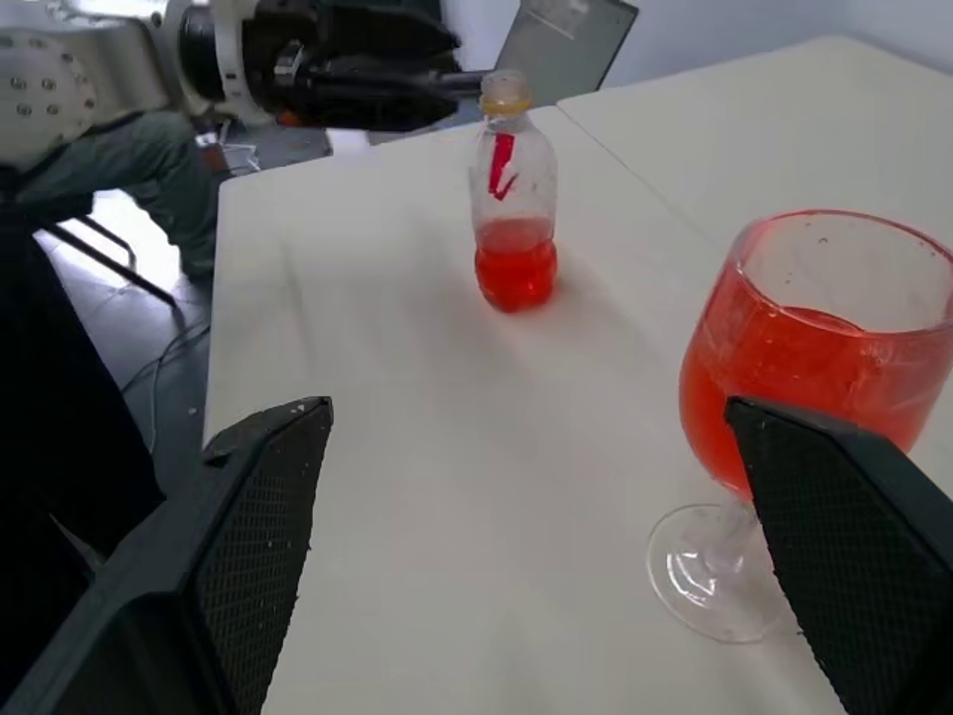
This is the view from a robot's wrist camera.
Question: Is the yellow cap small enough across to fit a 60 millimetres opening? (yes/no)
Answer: Yes

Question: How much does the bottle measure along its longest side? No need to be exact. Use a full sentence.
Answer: The estimate for the length of the bottle is 158 millimetres.

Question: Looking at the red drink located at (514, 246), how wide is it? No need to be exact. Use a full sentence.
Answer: In reality, the red drink located at (514, 246) is 57 millimetres wide.

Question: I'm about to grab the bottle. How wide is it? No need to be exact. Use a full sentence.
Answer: Width-wise, the bottle comes in at 56 millimetres.

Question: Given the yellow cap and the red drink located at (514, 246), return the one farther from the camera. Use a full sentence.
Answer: Of the yellow cap and the red drink located at (514, 246), the one farther from the camera is the red drink.

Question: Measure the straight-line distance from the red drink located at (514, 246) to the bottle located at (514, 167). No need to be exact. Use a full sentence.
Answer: In the real scene, the red drink located at (514, 246) and the bottle located at (514, 167) are separated by 55 millimetres, point to point.

